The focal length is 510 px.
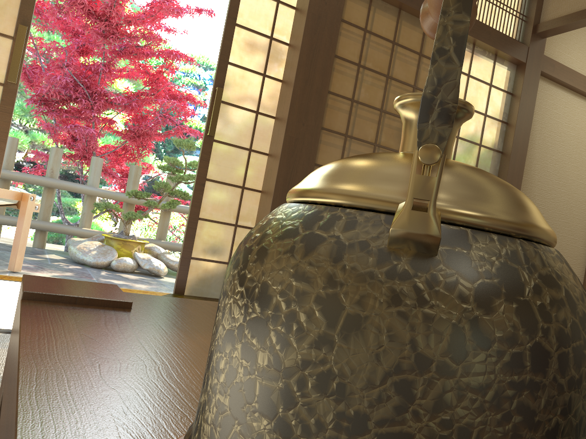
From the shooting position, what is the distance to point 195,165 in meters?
5.01

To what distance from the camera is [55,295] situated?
2.04 feet

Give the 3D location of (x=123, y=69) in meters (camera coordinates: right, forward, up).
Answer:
(-2.21, 6.62, 1.96)

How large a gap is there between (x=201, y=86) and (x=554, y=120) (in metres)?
6.51

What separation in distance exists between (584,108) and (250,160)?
10.9 ft

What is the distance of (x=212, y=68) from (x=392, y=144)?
6556 mm

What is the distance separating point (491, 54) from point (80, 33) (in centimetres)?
487

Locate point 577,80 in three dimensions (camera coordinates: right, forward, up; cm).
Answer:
(252, 450, 124)

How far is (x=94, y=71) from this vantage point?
5.57 metres

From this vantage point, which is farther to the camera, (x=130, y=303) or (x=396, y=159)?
(x=130, y=303)

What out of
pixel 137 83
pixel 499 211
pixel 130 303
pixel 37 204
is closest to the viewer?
pixel 499 211

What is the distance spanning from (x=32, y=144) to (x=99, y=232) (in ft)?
12.7

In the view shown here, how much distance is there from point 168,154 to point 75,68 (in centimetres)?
388

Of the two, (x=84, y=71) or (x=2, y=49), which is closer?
(x=2, y=49)

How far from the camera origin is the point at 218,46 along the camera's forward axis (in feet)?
31.0

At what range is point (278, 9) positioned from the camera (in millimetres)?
3337

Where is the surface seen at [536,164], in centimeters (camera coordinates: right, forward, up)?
(212, 442, 48)

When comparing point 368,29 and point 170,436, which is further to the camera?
point 368,29

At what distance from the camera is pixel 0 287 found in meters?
2.31

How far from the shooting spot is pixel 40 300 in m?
0.61

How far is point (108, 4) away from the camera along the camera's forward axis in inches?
196

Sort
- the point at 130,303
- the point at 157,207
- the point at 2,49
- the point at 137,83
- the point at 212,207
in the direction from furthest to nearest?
the point at 137,83
the point at 157,207
the point at 212,207
the point at 2,49
the point at 130,303

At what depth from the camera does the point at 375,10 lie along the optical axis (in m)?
3.56
